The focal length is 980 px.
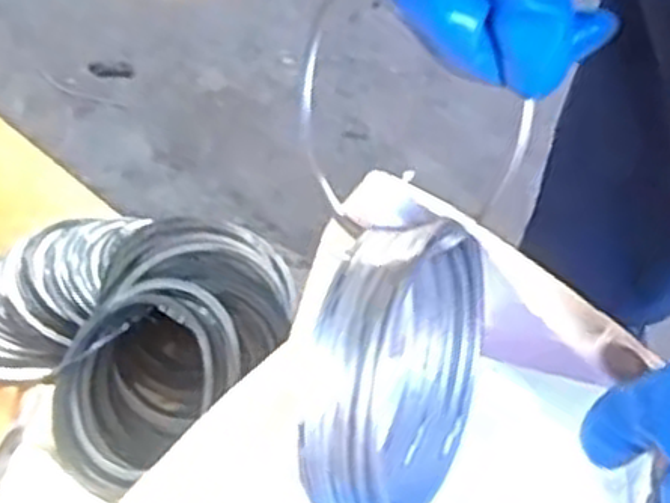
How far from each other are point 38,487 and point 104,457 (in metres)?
0.058

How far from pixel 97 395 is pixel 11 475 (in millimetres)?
97

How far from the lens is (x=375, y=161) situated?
1.220 m

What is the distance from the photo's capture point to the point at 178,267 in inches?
33.61

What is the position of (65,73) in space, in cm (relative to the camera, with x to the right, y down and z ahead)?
(-38.5, -25.4, 139.7)

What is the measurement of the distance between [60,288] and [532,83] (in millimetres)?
630

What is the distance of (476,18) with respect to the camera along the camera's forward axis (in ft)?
1.330

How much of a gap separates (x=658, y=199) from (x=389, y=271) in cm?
31.1

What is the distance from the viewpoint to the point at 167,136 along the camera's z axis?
4.109ft

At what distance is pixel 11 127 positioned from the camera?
50.67 inches

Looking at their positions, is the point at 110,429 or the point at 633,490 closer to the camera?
the point at 633,490

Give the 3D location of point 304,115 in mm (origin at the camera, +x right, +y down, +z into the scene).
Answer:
(-40, -176, 1292)

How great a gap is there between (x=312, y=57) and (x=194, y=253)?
56.2 cm

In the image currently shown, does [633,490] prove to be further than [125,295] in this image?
No

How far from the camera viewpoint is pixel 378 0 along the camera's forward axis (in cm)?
149.0

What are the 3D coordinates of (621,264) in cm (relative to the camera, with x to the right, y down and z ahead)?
(20.9, 1.0, 73.8)

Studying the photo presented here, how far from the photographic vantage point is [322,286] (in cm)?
54.2

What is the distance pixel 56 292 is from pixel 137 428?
19.4 centimetres

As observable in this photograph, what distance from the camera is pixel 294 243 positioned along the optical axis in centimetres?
109.6

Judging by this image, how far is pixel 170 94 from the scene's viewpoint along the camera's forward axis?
132.1 centimetres
